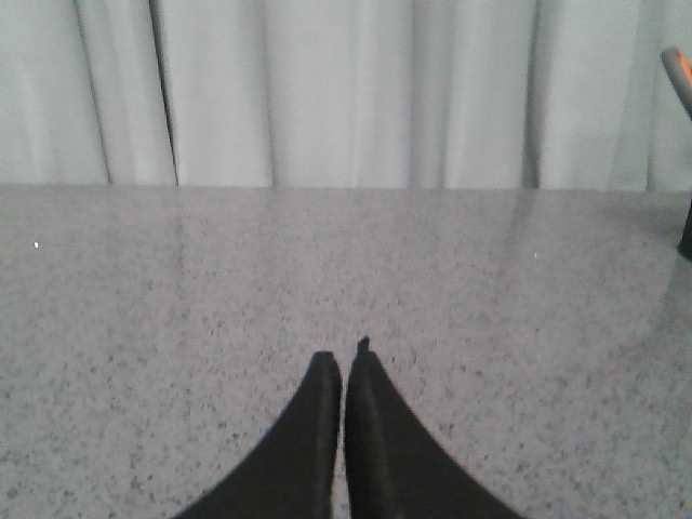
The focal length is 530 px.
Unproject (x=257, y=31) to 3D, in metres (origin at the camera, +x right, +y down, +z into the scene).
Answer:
(-0.094, -0.217, 0.565)

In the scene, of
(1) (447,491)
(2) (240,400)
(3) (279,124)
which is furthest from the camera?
(3) (279,124)

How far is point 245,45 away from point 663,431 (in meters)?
0.493

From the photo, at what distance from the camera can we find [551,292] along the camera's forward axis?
1.244 ft

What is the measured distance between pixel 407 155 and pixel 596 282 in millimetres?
273

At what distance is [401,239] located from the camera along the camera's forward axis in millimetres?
468

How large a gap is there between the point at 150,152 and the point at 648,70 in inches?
21.89

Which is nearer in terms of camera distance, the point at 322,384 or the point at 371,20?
the point at 322,384

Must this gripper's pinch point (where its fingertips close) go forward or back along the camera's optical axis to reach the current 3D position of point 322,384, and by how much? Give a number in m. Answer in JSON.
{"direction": "back", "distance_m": 0.021}

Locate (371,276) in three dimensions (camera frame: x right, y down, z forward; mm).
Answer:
(18, 28, 396)

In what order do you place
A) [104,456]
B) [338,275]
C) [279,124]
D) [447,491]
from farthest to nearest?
[279,124] → [338,275] → [104,456] → [447,491]

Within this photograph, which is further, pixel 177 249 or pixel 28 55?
pixel 28 55

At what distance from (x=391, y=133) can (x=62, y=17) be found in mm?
357

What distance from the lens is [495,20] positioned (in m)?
0.557

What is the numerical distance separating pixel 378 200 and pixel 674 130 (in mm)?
384

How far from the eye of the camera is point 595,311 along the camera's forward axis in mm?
355

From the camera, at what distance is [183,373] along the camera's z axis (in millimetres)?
281

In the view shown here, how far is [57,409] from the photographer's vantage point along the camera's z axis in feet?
0.837

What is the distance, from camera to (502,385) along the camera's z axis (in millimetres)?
278

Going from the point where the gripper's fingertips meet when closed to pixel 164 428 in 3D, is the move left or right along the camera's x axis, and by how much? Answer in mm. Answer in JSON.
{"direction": "left", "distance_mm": 82}

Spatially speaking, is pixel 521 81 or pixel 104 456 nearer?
pixel 104 456

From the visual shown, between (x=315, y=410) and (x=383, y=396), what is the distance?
0.041 ft

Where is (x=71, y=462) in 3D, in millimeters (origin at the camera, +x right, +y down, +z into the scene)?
(-115, 93, 224)

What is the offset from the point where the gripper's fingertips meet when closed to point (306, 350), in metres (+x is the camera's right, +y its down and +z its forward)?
(-0.022, 0.031, 0.186)

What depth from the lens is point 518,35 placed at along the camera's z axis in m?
0.583

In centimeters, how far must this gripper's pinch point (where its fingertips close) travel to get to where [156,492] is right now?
13.7

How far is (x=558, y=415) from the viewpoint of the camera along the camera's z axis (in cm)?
25.8
